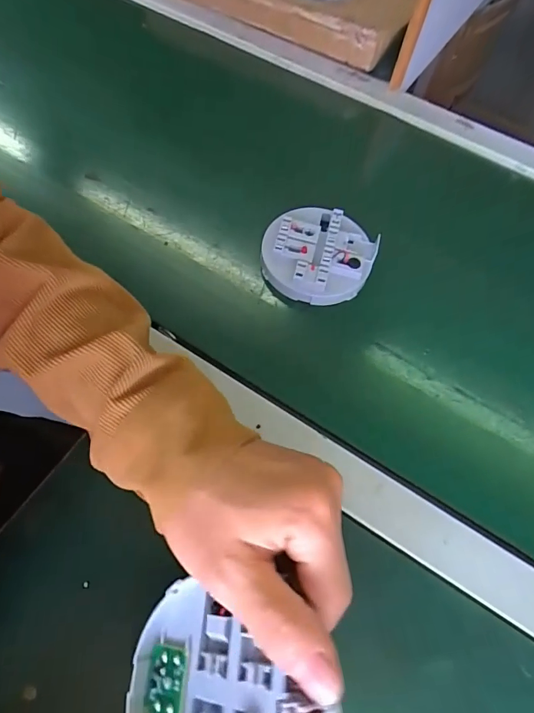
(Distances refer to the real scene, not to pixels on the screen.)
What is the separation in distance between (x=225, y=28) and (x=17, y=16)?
48.5 cm

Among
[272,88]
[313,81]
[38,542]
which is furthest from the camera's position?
[272,88]

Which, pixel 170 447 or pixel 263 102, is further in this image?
pixel 263 102

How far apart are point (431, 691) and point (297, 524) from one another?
189mm

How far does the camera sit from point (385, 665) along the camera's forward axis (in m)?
0.289

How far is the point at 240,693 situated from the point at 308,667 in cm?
5.3

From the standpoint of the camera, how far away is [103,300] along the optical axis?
270 mm

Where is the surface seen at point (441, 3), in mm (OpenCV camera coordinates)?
(208, -419, 509)

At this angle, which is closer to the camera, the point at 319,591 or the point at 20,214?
the point at 319,591

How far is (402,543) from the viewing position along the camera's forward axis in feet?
0.971

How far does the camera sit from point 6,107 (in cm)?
103.9

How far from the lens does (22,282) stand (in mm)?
240

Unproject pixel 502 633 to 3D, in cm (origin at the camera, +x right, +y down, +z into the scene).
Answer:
(15.2, 17.8, 27.6)

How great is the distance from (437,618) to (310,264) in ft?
0.933

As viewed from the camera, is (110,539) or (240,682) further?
(110,539)

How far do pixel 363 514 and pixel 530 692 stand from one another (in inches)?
5.38

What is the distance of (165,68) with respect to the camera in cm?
71.0

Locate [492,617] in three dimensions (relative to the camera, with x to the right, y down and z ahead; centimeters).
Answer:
(14.7, 17.1, 28.0)

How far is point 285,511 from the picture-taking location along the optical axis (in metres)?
0.189

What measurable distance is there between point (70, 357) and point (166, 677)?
6.69 inches

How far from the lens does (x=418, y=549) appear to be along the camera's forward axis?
29.5cm

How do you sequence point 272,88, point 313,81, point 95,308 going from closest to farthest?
1. point 95,308
2. point 313,81
3. point 272,88

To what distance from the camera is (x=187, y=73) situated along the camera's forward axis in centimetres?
68.6
